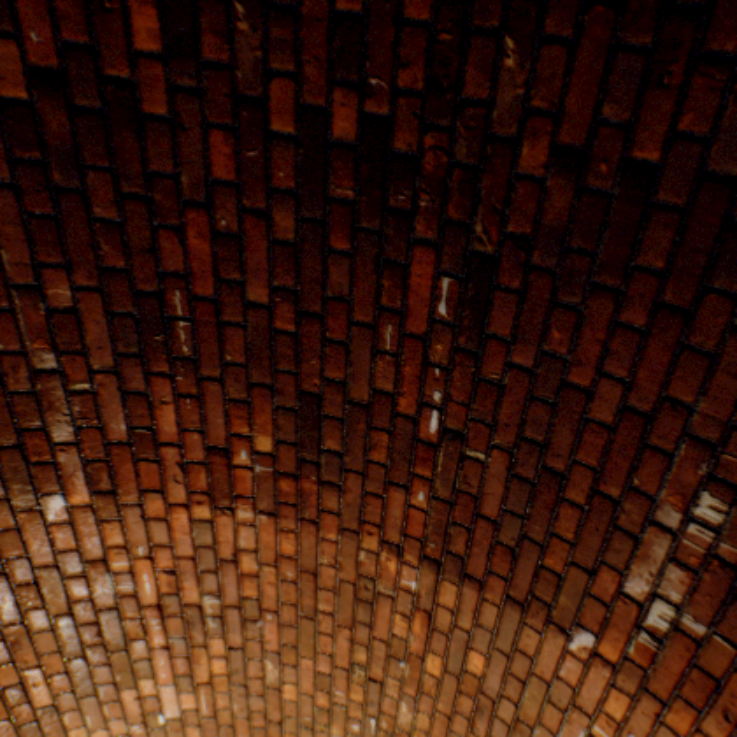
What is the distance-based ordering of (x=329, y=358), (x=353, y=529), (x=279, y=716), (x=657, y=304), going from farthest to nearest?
(x=279, y=716)
(x=353, y=529)
(x=329, y=358)
(x=657, y=304)

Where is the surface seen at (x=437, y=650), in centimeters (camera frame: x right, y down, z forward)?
(32, 128, 243)

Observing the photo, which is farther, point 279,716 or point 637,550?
point 279,716

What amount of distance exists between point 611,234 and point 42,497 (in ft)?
7.60

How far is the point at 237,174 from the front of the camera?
6.02 feet

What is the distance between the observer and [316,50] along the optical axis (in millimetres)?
1636

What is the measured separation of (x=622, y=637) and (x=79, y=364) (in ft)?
6.97

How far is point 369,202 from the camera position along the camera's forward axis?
176cm

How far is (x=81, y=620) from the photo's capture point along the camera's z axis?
8.92 ft

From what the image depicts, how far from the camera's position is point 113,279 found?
2.02 m

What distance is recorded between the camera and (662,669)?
5.45 feet

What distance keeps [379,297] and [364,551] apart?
3.76 feet

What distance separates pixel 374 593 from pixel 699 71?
7.24 feet

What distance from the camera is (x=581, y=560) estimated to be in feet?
5.89

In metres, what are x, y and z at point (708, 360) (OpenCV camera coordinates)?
(0.87, -0.02, 1.35)

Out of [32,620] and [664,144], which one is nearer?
[664,144]

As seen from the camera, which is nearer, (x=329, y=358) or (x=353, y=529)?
(x=329, y=358)

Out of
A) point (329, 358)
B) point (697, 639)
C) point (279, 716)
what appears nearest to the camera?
point (697, 639)

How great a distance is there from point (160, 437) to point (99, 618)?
110 centimetres

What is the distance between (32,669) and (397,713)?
1.77m

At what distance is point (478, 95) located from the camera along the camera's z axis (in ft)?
4.98

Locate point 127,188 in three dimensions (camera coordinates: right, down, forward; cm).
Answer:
(-73, -54, 189)

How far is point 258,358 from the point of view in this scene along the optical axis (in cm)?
211
